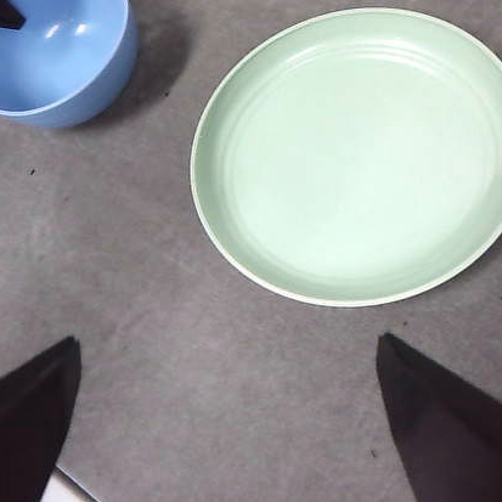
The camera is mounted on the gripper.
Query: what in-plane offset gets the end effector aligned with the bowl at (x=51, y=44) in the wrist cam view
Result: left 147 millimetres, up 44 millimetres
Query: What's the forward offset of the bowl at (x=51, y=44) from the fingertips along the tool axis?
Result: approximately 376 millimetres
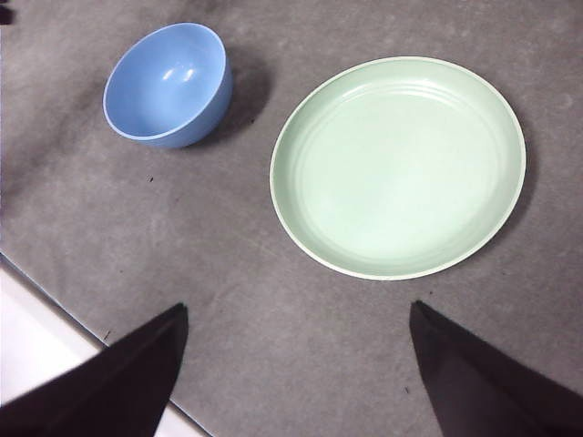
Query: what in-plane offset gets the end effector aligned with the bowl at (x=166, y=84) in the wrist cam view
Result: left 148 millimetres, up 44 millimetres
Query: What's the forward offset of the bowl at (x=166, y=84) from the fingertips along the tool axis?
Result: approximately 378 millimetres
